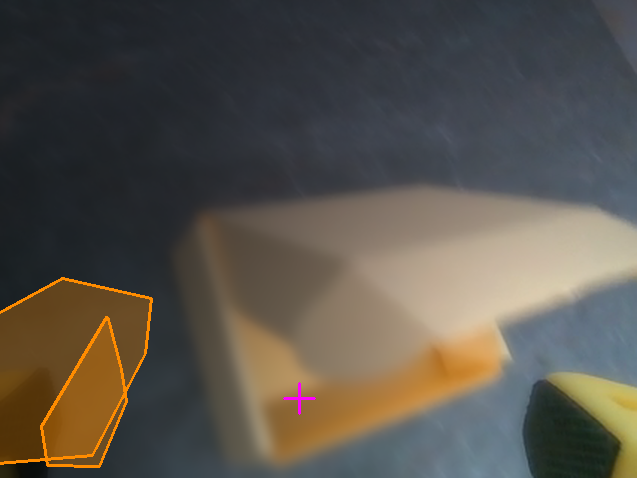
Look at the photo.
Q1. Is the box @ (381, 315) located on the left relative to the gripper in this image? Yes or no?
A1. No.

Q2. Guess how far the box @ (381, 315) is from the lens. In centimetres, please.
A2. 16.4

